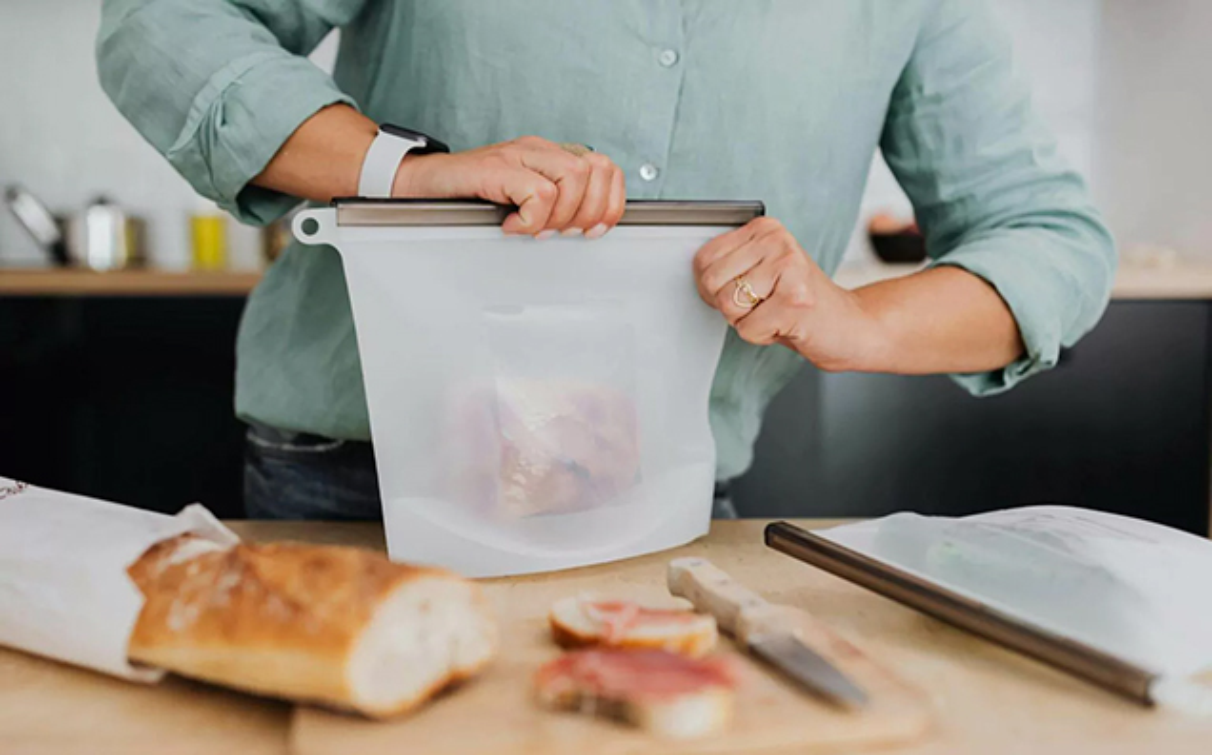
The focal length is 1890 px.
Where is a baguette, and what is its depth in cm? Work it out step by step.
Position in the image: (307, 624)
Edges: (143, 605), (494, 647)
Span in the image = √((494 − 143)² + (647 − 605)²) = 354 px
True span ≈ 16.8 cm
Distance = focal length × true span / span in the image = 1890 × 16.8 / 354 = 89.7 cm
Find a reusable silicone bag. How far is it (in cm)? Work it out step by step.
Position in the image: (534, 380)
Edges: (302, 212), (709, 521)
Span in the image = √((709 − 302)² + (521 − 212)²) = 511 px
True span ≈ 29.7 cm
Distance = focal length × true span / span in the image = 1890 × 29.7 / 511 = 109.8 cm
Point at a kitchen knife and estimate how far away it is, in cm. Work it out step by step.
Position in the image: (761, 628)
Edges: (671, 561), (864, 706)
Span in the image = √((864 − 671)² + (706 − 561)²) = 241 px
True span ≈ 12.2 cm
Distance = focal length × true span / span in the image = 1890 × 12.2 / 241 = 95.7 cm
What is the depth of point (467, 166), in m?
1.09
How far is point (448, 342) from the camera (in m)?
1.07
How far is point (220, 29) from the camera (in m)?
1.17
